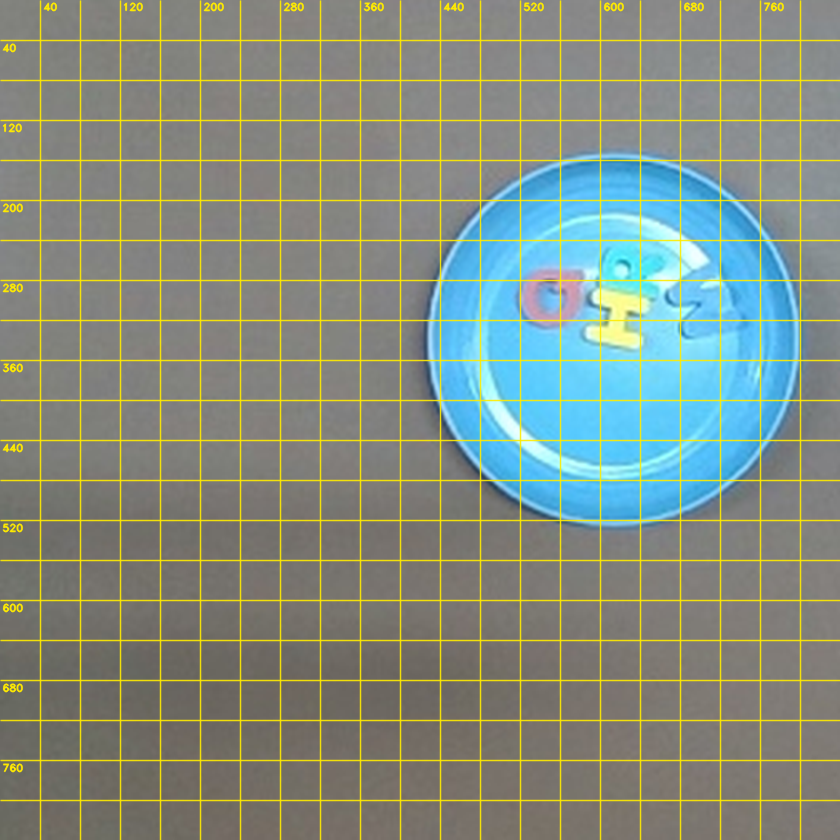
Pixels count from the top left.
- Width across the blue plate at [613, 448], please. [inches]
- 7.9 inches
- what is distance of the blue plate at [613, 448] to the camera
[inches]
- 26.6 inches
